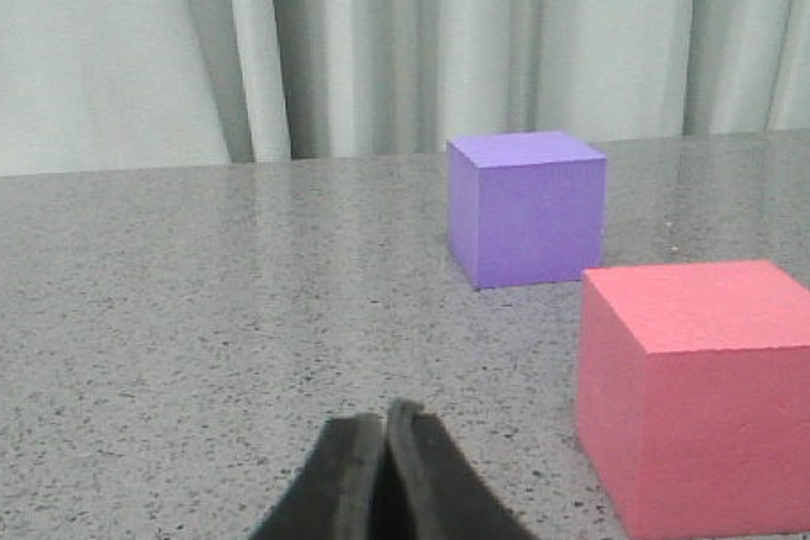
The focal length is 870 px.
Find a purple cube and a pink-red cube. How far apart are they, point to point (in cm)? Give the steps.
Purple cube: at (527, 193), depth ≈ 39.7 cm
Pink-red cube: at (725, 380), depth ≈ 22.5 cm
Offset across the image ≈ 6.7 cm
Depth offset = 39.7 − 22.5 = 17.2 cm
Straight-line distance = √(offset across the image² + depth offset²) = √(6.7² + 17.2²) = 18.5 cm
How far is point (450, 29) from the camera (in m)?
0.647
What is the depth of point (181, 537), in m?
0.250
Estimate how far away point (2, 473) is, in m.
0.283
